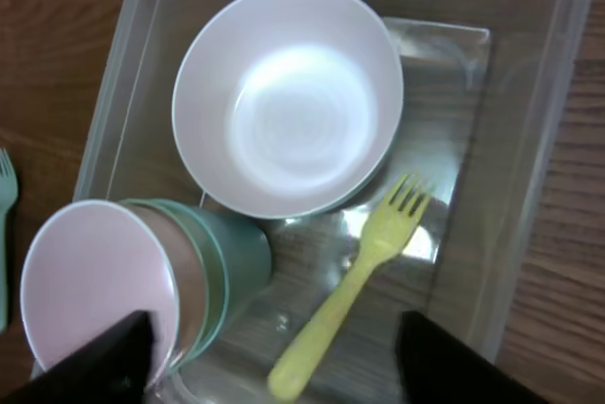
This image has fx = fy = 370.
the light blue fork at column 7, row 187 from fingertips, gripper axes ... Left 23.5 cm, down 5.8 cm and forward 22.7 cm
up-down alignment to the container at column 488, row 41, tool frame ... Up 6.3 cm
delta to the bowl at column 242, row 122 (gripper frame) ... Left 1.7 cm, up 2.2 cm and forward 13.3 cm
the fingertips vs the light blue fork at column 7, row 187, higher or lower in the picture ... Lower
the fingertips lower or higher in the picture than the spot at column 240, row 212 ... Lower
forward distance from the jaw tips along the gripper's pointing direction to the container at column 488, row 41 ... 16.2 cm
